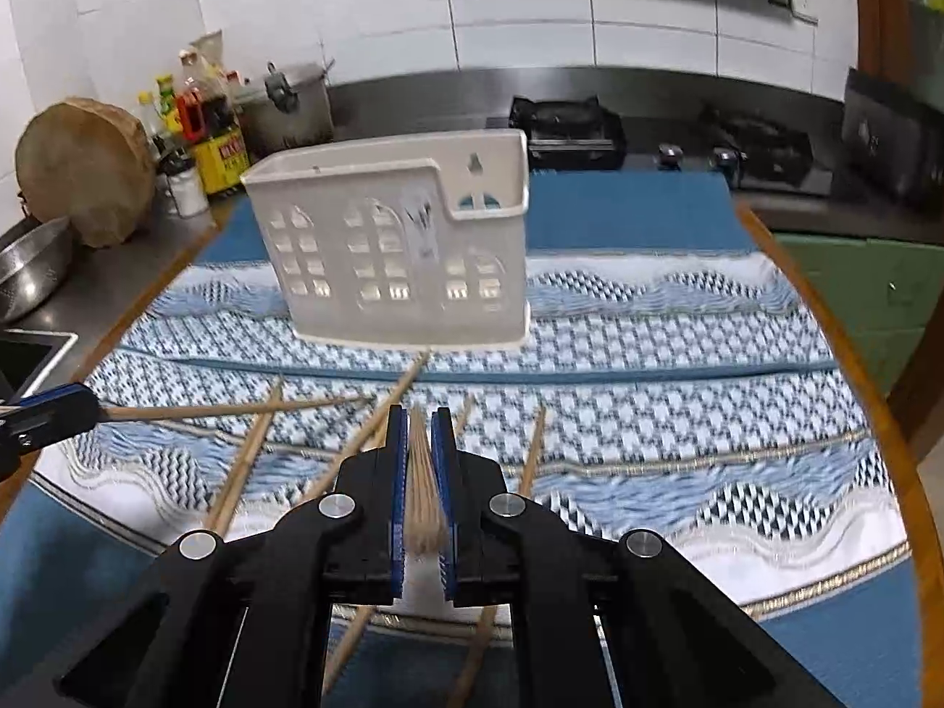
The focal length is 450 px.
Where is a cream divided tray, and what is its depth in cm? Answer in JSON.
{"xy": [396, 242], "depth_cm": 28.3}
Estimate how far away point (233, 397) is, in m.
0.323
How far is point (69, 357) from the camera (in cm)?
43.7
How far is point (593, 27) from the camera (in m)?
0.817
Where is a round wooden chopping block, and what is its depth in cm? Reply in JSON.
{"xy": [86, 167], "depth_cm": 60.8}
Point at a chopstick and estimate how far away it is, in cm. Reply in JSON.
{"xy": [485, 627], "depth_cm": 17.2}
